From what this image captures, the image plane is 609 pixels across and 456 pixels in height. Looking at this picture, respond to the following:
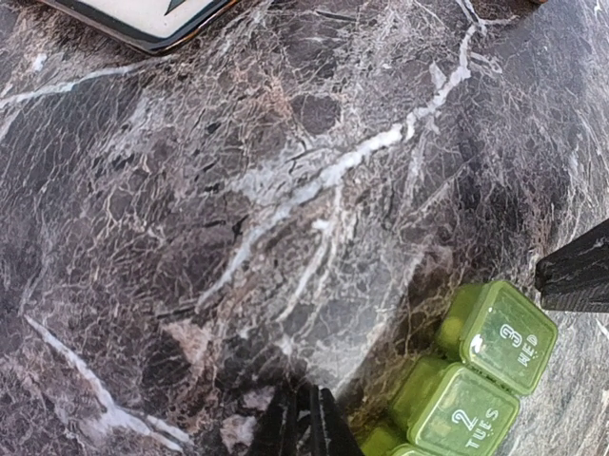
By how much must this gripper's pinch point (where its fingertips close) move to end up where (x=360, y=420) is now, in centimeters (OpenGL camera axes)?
(2.0, -1.2, -0.6)

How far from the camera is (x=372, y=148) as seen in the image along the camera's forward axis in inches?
4.32

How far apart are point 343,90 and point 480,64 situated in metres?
0.08

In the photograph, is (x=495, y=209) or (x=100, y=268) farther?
(x=495, y=209)

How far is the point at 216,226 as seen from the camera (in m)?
0.10

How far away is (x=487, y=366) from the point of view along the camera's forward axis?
0.267ft

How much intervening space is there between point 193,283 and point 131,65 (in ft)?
0.27

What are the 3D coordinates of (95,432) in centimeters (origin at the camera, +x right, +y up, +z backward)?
(-6.9, -7.0, -8.3)

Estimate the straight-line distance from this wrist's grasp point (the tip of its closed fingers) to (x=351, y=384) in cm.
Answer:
1.7

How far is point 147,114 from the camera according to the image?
3.87 inches

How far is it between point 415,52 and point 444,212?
0.07 m

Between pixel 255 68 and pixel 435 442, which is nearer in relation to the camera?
pixel 435 442

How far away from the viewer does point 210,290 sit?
0.10 meters

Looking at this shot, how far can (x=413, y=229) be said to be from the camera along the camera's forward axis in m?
0.11

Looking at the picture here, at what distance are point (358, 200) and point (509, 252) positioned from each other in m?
0.07

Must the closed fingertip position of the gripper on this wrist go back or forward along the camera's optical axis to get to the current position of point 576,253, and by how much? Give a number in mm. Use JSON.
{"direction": "back", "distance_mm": 22}

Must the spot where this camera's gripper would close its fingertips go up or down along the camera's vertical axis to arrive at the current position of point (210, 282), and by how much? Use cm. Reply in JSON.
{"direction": "up", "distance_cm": 3.8}

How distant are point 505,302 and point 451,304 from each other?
21mm

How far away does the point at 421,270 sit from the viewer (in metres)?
0.11

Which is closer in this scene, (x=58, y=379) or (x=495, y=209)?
(x=58, y=379)

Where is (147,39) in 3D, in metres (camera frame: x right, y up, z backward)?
(-0.046, 0.059, -0.082)

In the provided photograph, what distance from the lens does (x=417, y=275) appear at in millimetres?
107

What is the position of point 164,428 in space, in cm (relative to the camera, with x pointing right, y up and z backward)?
(-4.3, -6.6, -8.8)

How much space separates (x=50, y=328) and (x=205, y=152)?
0.263 feet

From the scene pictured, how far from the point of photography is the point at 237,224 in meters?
0.10
